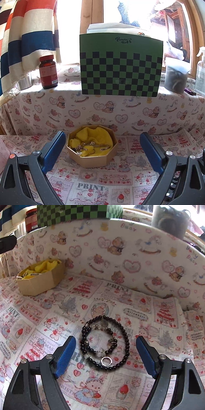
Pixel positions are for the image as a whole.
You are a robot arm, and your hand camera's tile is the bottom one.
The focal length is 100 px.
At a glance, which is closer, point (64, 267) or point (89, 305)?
point (89, 305)

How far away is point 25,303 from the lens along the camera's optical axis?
155mm

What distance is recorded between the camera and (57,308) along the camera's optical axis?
157mm

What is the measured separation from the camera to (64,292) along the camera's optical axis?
0.185m

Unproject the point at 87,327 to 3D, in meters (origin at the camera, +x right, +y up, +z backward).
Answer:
(-0.021, -0.028, -0.132)

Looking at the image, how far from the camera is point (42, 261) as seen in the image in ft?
0.743

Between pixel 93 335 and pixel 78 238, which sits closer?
pixel 93 335

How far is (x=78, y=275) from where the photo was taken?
233 millimetres

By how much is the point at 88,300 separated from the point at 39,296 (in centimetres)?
10.8

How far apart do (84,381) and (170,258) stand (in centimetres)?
23.4

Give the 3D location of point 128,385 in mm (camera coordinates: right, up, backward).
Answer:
(30, -92, -85)

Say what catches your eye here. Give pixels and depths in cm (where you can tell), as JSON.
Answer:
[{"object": "bench", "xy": [27, 318], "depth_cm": 13.5}, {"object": "black bead bracelet", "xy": [105, 344]}]

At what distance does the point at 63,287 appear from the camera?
19.7cm

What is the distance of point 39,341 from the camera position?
0.113 meters

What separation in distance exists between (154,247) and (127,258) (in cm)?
5.9

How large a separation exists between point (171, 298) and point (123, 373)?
0.180 m

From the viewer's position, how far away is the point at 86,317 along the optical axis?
0.150 m

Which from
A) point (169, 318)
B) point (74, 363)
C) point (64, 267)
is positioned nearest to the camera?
point (74, 363)
